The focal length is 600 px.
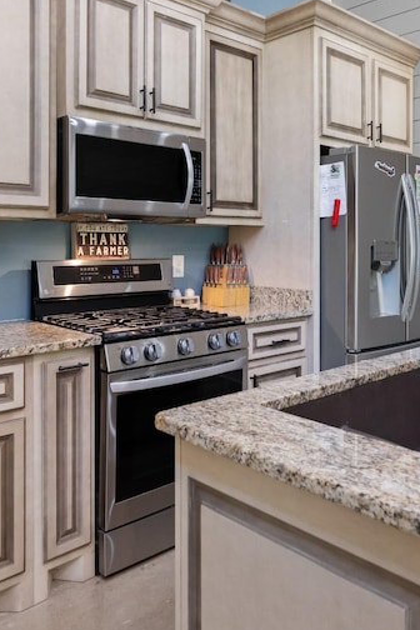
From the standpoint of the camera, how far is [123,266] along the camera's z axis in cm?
299

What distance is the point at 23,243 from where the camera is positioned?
265cm

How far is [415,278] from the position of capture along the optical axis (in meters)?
3.27

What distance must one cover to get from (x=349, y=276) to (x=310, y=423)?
2016 mm

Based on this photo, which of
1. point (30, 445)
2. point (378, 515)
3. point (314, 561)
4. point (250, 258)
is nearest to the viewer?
point (378, 515)

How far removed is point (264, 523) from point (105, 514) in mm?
1535

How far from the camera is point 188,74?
2.79 meters

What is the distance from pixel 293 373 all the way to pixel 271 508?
2.21m

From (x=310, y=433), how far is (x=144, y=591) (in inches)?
63.4

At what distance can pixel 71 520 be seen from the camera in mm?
2335

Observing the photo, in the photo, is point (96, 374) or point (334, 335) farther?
point (334, 335)

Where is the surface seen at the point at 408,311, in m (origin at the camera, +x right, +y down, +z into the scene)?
(1.09, -0.03, 3.27)

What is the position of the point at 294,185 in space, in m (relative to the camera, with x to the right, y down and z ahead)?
(0.46, -0.70, 3.16)

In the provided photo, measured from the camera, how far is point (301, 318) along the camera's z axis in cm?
310

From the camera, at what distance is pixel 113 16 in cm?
247

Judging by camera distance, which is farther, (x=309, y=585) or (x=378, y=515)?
(x=309, y=585)

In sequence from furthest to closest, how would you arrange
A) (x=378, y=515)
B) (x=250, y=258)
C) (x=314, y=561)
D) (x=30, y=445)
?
1. (x=250, y=258)
2. (x=30, y=445)
3. (x=314, y=561)
4. (x=378, y=515)

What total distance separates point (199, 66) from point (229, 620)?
2.47 metres

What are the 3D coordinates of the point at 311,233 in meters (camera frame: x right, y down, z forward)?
(0.53, -0.44, 3.09)

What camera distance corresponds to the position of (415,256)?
3240 mm

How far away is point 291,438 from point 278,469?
0.37 ft

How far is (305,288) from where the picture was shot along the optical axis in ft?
10.3

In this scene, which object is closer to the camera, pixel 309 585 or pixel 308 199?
pixel 309 585
